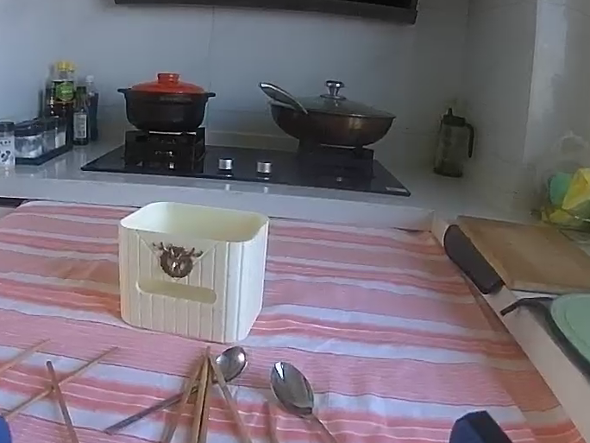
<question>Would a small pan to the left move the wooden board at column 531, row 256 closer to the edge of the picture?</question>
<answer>yes</answer>
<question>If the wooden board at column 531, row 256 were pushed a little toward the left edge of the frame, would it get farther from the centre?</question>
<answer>no</answer>
